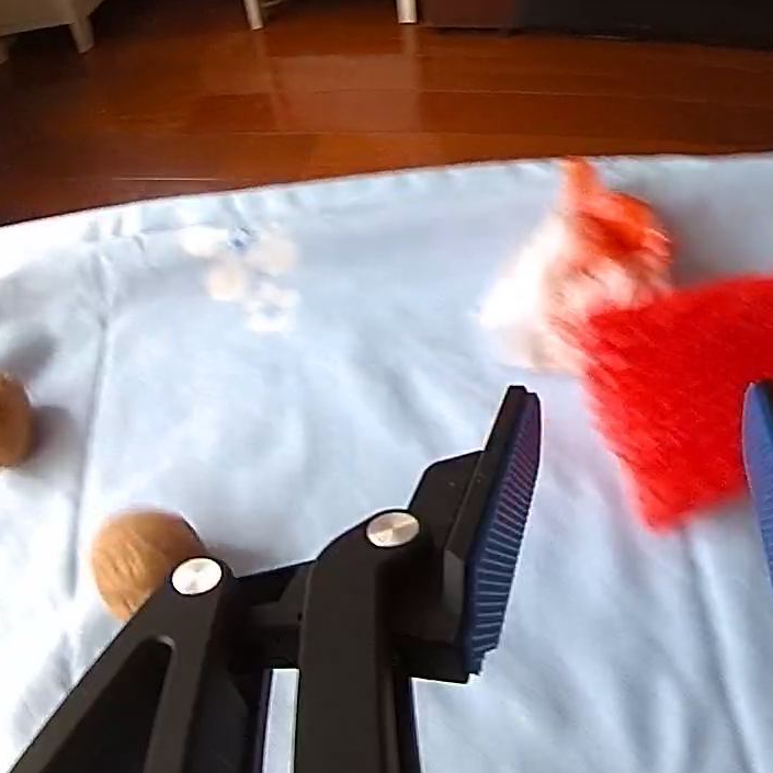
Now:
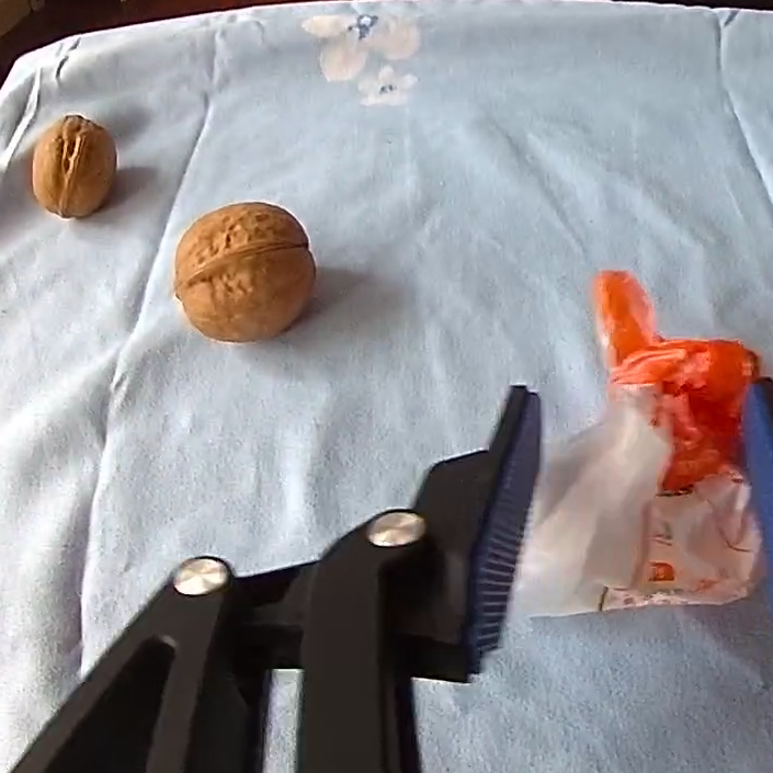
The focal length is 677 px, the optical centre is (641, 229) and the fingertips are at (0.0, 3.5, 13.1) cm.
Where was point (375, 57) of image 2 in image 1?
[256, 274]
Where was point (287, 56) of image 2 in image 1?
[171, 277]
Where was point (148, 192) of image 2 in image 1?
[63, 438]
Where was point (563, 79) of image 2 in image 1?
[447, 287]
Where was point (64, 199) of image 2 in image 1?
out of view
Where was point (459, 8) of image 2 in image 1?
[338, 207]
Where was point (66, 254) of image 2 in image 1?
[5, 506]
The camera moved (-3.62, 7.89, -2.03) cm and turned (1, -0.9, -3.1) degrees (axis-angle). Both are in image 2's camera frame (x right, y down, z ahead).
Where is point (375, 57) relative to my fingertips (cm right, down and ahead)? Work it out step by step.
In image 1: (256, 274)
Lens distortion: too large to triangulate
Depth by eye ≈ 24.1 cm
Right of the camera ≈ -10.2 cm
Down from the camera ≈ -6.6 cm
Offset = (right, down, depth) - fingertips = (-10.2, -6.6, 24.1) - (0.0, 3.5, 13.1) = (-10.2, -10.1, 11.0) cm
Between the fingers? no
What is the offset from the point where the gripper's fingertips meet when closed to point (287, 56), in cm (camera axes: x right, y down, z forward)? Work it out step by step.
In image 1: (171, 277)
Lens distortion: too large to triangulate
Depth by eye ≈ 23.2 cm
Right of the camera ≈ -13.8 cm
Down from the camera ≈ -6.8 cm
Offset = (right, down, depth) - fingertips = (-13.8, -6.8, 23.2) - (0.0, 3.5, 13.1) = (-13.8, -10.3, 10.1) cm
Between the fingers? no
